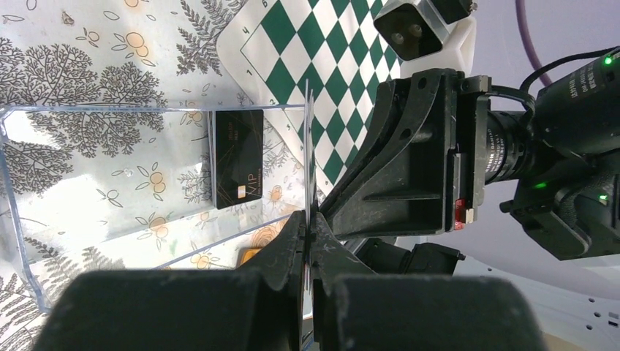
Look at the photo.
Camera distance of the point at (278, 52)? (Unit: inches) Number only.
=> 12.3
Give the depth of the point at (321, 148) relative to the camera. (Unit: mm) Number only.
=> 396
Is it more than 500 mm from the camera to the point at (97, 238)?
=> No
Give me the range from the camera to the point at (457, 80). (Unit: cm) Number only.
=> 18.6
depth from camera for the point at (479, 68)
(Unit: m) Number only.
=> 0.591
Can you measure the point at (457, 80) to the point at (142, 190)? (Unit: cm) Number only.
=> 22.5
